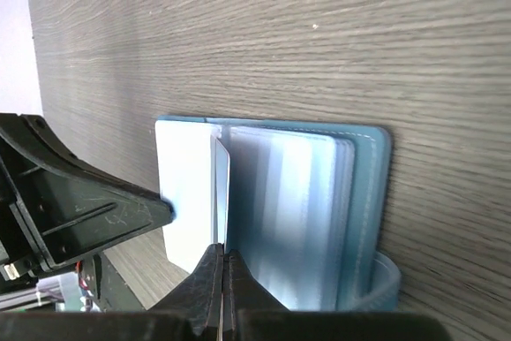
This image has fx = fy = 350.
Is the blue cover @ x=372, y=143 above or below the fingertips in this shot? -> In the shot, the blue cover @ x=372, y=143 is above the fingertips.
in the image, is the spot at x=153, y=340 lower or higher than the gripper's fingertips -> The spot at x=153, y=340 is lower in the image.
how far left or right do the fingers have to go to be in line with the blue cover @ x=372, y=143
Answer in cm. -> Approximately 4.8 centimeters to the right.
